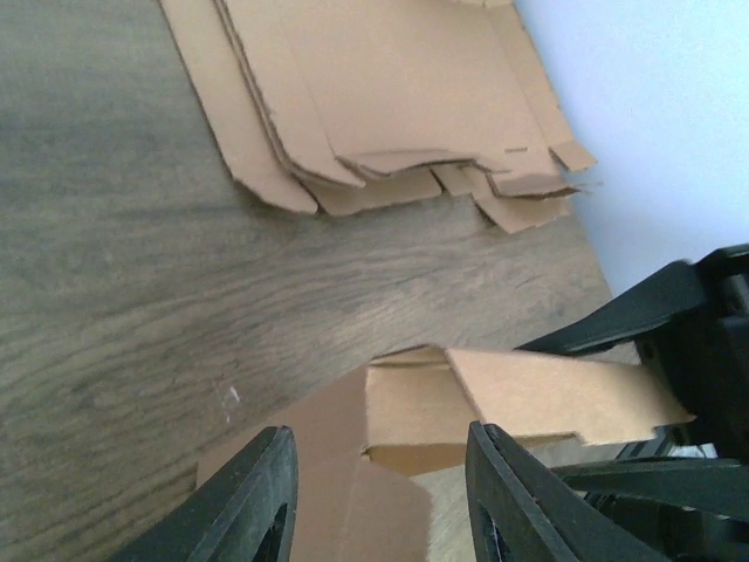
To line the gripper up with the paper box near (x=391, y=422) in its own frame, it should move 0.3 centimeters right and 2.6 centimeters down.
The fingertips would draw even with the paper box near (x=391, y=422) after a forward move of 3.8 centimeters.
